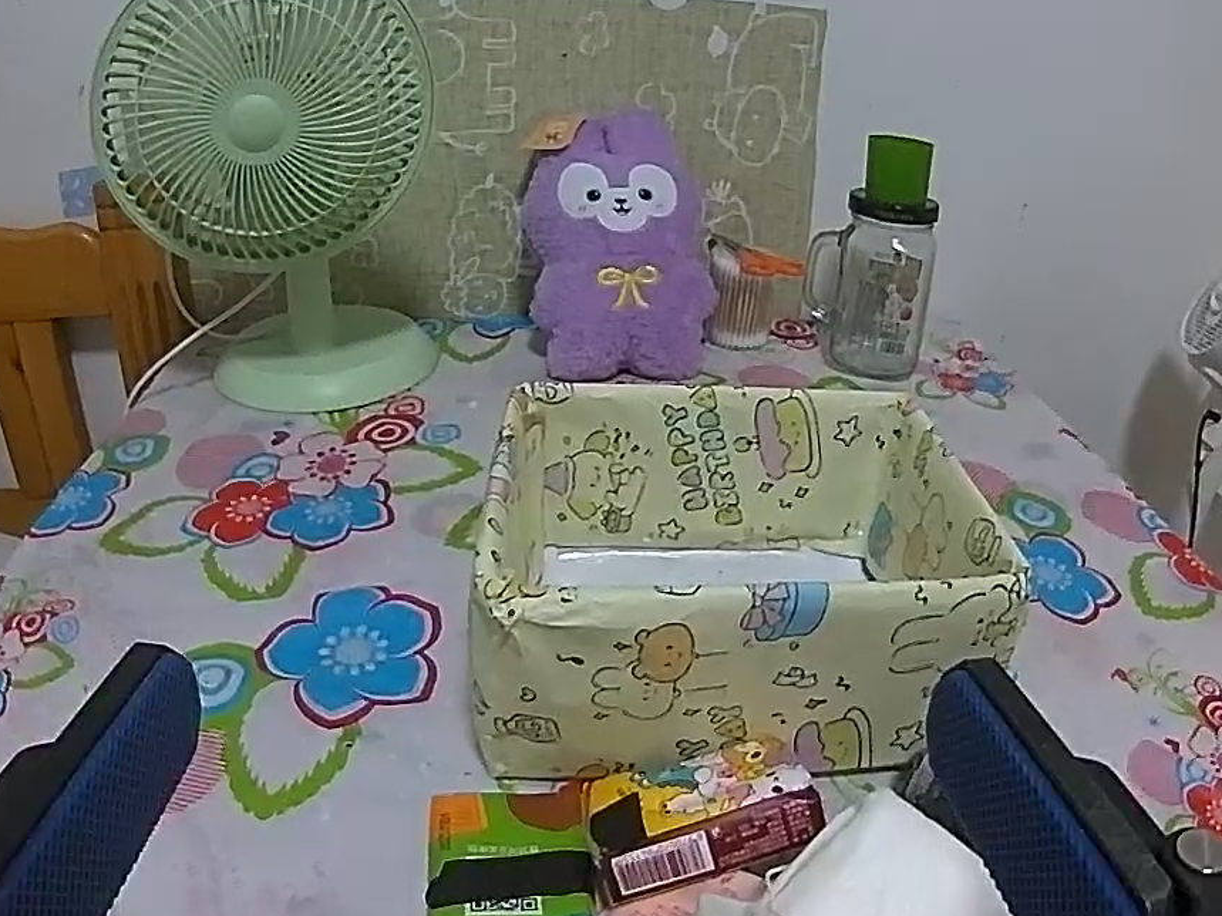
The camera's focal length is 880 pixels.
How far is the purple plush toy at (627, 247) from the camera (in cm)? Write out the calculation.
Physical size ≈ 13.2 cm
Edge pixels: (534, 261), (705, 237)
Size in the image = √((705 - 534)² + (261 - 237)²) = 173 px
Distance from the camera = focal length × physical size / size in the image = 880 × 13.2 / 173 = 67.1 cm
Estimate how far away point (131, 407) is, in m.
0.603
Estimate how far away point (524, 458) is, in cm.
38.4
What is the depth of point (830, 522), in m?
0.422
